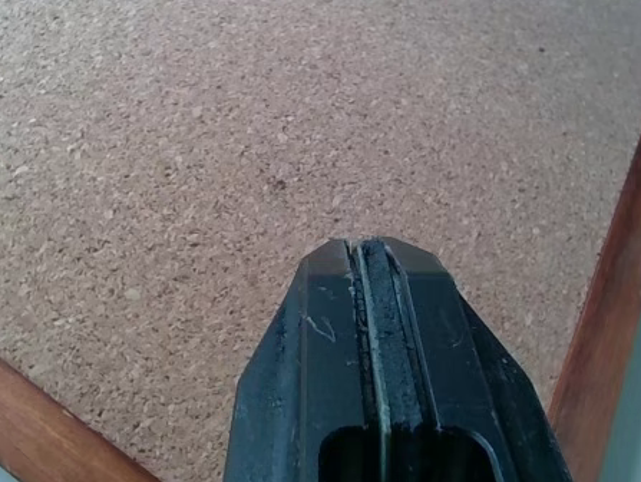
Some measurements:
Prompt: quick check: the spot at pixel <35, 228> or the spot at pixel <509, 178> closer to cam?
Response: The spot at pixel <35, 228>.

Prompt: Less than 10 centimeters between the lens and the spot at pixel <478, 253>?
Response: No.

Prompt: Find the distance between the spot at pixel <501, 72> and the camera. Report lengths in cm.
Response: 25.3 centimeters.

Prompt: Depth to the spot at pixel <436, 313>, please. Report lengths in cm.
Response: 7.1 centimeters.

